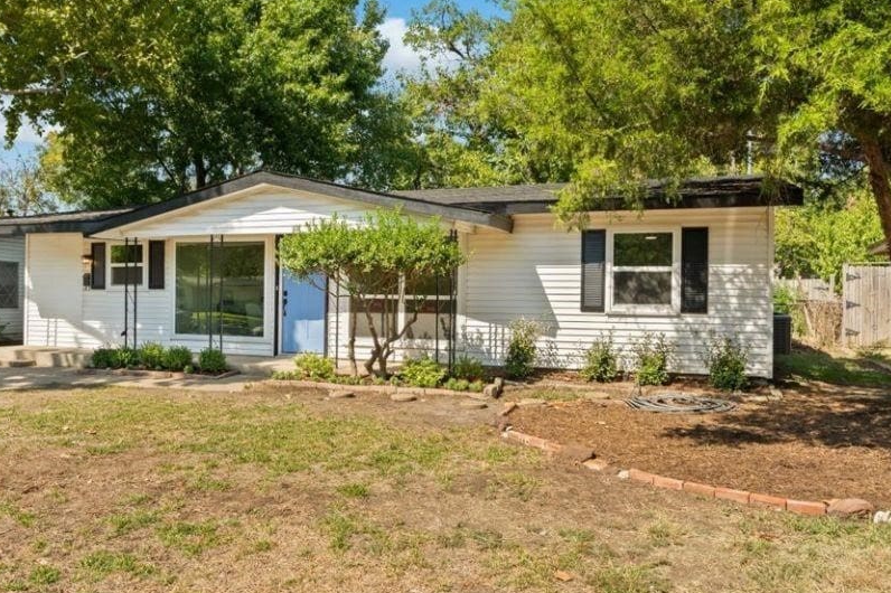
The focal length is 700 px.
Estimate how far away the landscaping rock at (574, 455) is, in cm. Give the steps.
Edge pixels: (559, 451), (593, 457)
Actual size ≈ 30.2 cm
Size in the image = √((593 - 559)² + (457 - 451)²) = 35 px
Distance = focal length × actual size / size in the image = 700 × 30.2 / 35 = 604.0 cm
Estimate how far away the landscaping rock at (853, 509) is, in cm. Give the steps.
Edge pixels: (826, 508), (874, 508)
Actual size ≈ 31.9 cm
Size in the image = 874 - 826 = 48 px
Distance = focal length × actual size / size in the image = 700 × 31.9 / 48 = 465.2 cm
